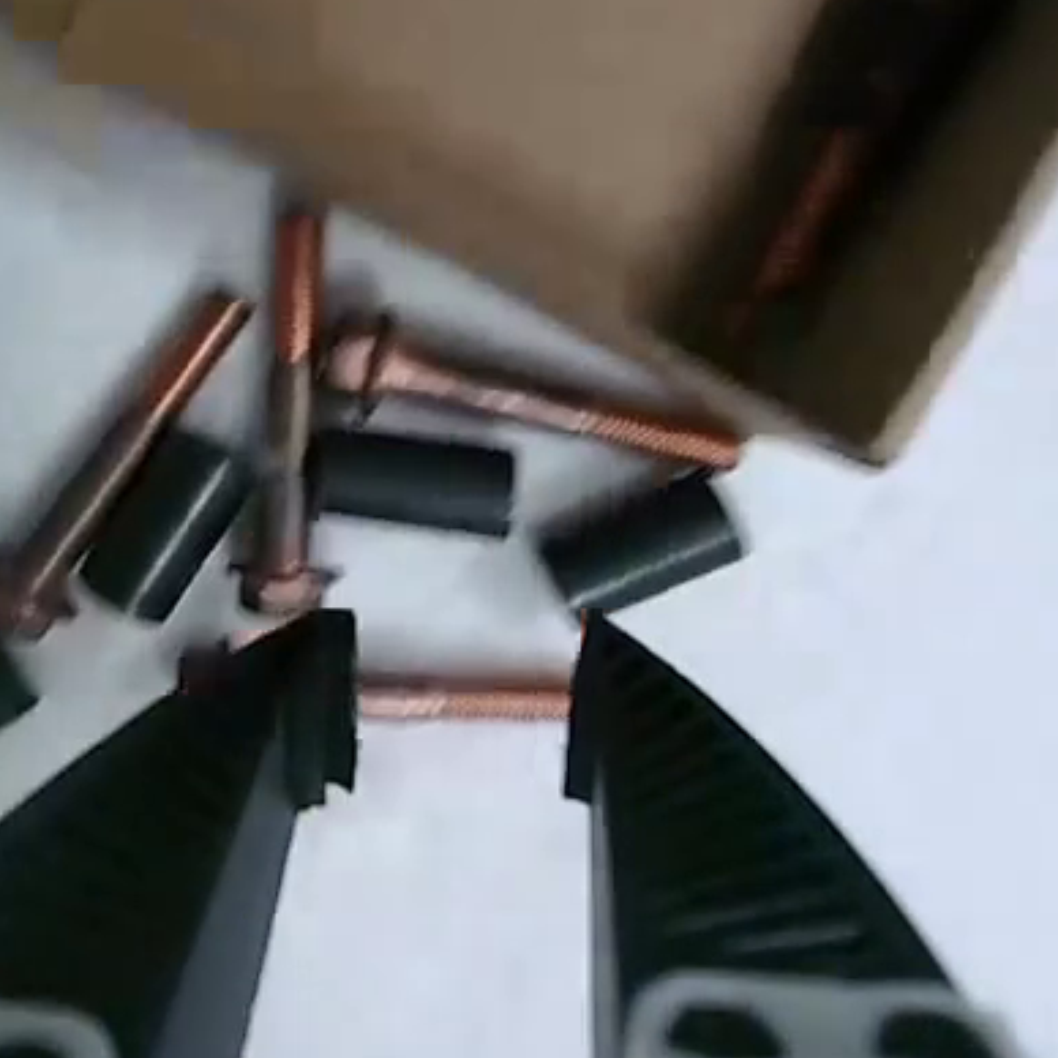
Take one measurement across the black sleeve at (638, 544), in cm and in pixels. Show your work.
Real size ≈ 3.3 cm
Edges: (551, 581), (727, 507)
Size in pixels = √((727 − 551)² + (581 − 507)²) = 191 px
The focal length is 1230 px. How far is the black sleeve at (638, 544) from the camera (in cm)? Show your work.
Distance = focal length × real size ÷ size in pixels = 1230 × 3.3 ÷ 191 = 21.3 cm
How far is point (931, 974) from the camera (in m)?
0.085
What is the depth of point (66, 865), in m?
0.095
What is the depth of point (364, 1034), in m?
0.243
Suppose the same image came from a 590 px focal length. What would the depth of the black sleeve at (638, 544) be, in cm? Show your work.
Distance = focal length × real size ÷ size in pixels = 590 × 3.3 ÷ 191 = 10.2 cm
